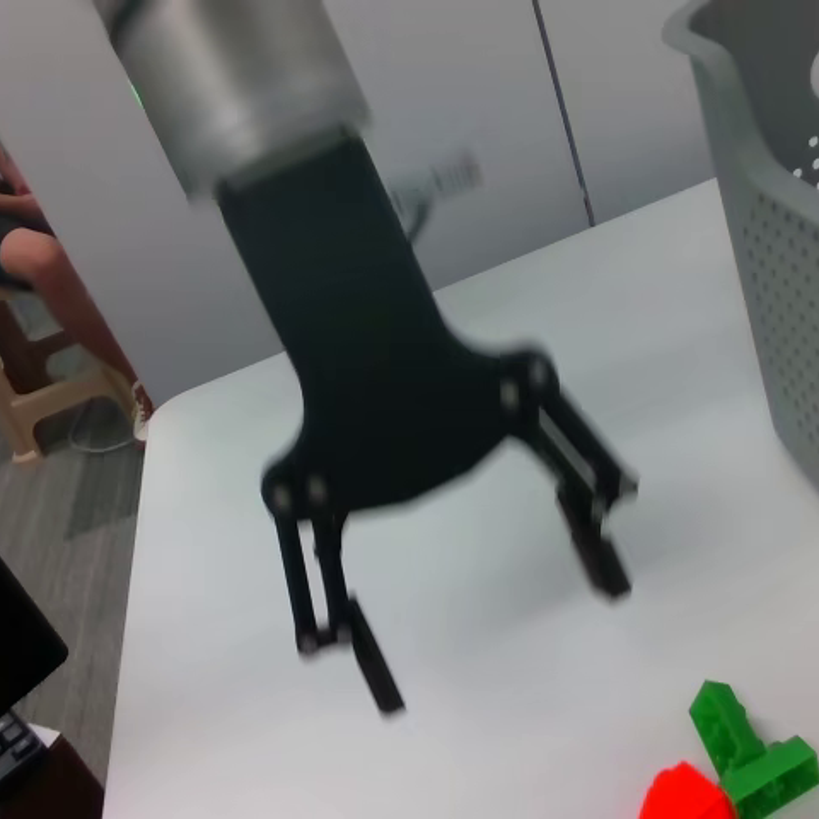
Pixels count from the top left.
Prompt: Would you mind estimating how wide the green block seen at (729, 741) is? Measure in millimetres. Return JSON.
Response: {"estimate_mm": 17}

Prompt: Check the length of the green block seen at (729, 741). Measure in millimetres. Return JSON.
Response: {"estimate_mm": 29}

